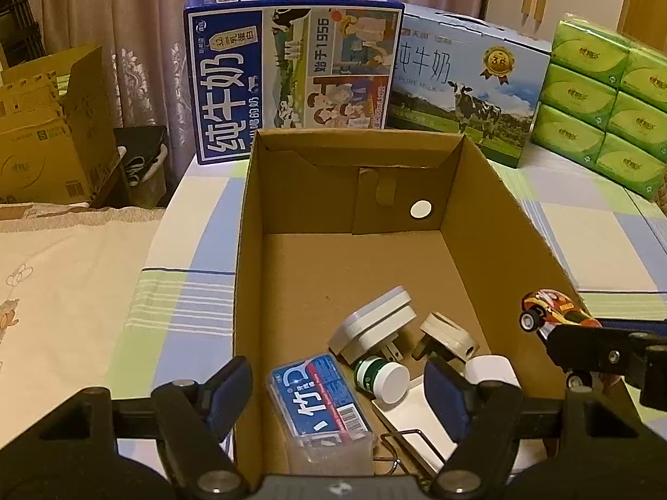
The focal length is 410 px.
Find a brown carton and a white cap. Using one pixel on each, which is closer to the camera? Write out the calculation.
Brown carton: at (40, 143), depth ≈ 82.9 cm
White cap: at (394, 378), depth ≈ 29.5 cm
Depths: 29.5 < 82.9
Answer: white cap
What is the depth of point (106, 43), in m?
1.28
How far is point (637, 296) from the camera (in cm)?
41.9
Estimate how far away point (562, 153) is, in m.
0.65
